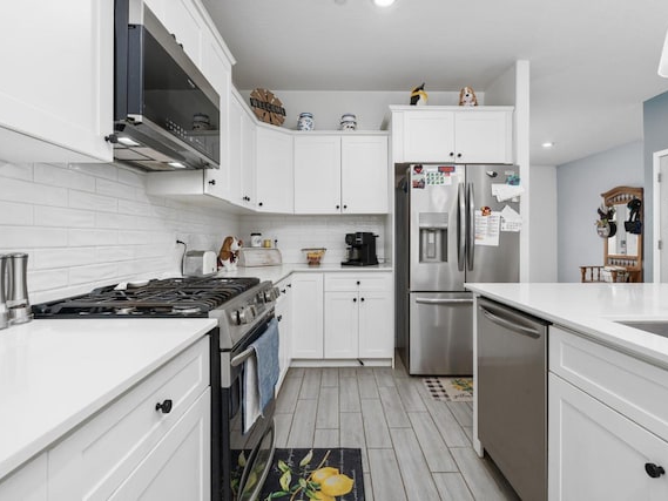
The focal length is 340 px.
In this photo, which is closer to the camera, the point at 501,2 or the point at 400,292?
the point at 501,2

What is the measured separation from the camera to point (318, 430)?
2056 mm

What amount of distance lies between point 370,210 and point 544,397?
2.31 m

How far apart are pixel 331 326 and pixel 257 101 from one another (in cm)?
215

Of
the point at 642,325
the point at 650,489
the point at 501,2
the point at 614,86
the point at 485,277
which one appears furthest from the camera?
the point at 614,86

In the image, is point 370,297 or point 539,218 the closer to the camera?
point 370,297

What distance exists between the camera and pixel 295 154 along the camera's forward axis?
3.30m

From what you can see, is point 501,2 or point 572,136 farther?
point 572,136

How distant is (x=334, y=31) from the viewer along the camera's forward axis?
8.46 ft

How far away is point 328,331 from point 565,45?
3.11m

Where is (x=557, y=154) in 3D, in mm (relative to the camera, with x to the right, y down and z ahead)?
(4207, -1813, 6325)

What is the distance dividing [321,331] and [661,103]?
4.59m

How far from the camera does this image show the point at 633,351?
818mm

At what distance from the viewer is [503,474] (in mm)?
1576

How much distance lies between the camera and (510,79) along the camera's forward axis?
3.08 meters

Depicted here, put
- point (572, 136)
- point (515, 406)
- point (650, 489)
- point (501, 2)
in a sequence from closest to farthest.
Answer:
point (650, 489)
point (515, 406)
point (501, 2)
point (572, 136)

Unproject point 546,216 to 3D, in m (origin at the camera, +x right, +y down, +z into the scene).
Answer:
(4.64, -0.74, 7.32)

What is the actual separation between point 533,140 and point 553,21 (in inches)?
135

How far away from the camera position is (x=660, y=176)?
3.82m

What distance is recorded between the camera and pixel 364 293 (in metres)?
3.04

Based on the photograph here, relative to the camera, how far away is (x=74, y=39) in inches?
37.8

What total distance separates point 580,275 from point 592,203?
137 centimetres

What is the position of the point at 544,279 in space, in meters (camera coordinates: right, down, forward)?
(4.57, 0.64, 7.29)
